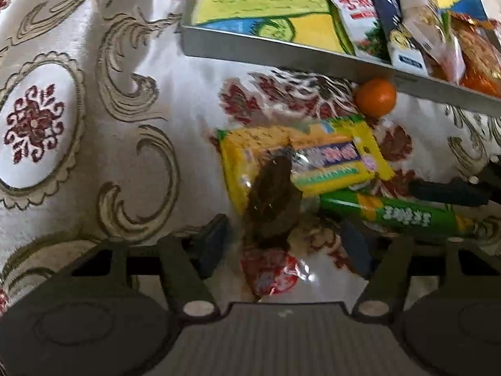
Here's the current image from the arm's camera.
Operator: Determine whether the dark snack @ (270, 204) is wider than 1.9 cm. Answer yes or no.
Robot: Yes
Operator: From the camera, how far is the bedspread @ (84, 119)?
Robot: Close to 0.137 m.
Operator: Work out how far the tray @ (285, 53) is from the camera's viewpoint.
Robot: Maybe 0.217 m.
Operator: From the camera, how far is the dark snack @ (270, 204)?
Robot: I'd say 0.159 m.
